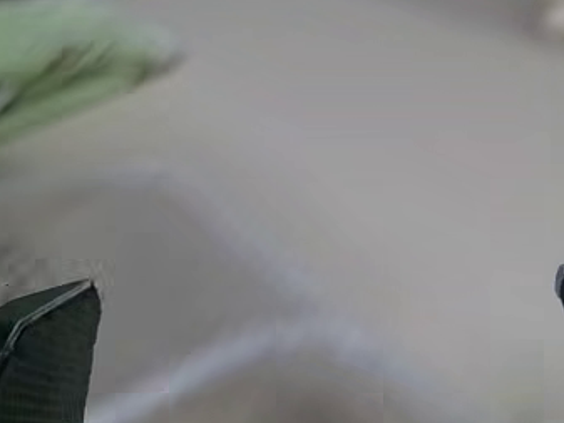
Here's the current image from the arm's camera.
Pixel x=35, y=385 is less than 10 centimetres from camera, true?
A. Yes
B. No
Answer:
A. Yes
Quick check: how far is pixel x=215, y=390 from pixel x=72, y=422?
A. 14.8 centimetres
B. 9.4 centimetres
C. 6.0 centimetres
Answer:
A. 14.8 centimetres
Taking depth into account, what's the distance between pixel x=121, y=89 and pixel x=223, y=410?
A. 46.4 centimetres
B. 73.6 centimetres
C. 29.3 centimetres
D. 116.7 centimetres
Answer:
C. 29.3 centimetres
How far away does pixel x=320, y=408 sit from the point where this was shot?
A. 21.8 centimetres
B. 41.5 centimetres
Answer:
A. 21.8 centimetres
